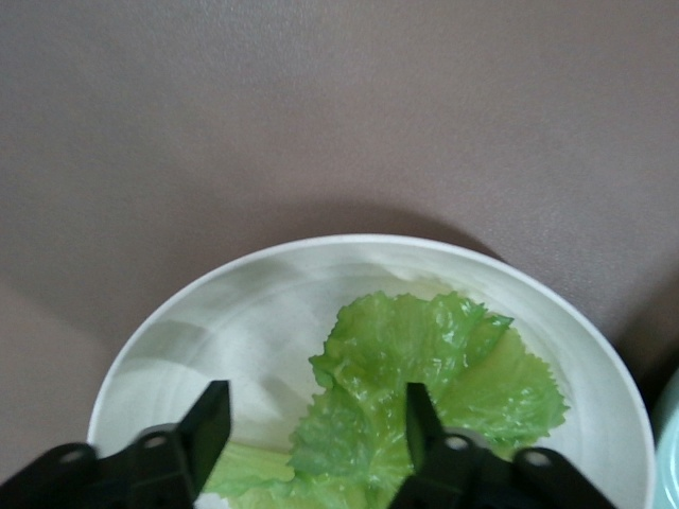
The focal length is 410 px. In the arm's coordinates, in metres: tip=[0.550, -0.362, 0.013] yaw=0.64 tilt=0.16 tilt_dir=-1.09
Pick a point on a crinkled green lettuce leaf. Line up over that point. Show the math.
Crinkled green lettuce leaf: pixel (435, 350)
Spot straight below the gripper: (317, 414)
Offset right in the picture ≈ 0.045 m
Offset up in the picture ≈ 0.032 m
Picture right, in the arm's axes = (cos(yaw), sin(yaw)) = (cos(0.64), sin(0.64)) = (0.802, 0.597)
Picture up, in the arm's axes = (-sin(yaw), cos(yaw)) = (-0.597, 0.802)
Move = offset right × picture right + offset up × picture up = 0.045 × (0.802, 0.597) + 0.032 × (-0.597, 0.802) = (0.017, 0.053) m
Target = tip + move = (0.550, -0.362) + (0.017, 0.053) = (0.567, -0.309) m
Distance to move = √(0.017² + 0.053²) = 0.056 m
Lined up before the move (within 0.02 m)? 0.056 ≥ 0.02, so no
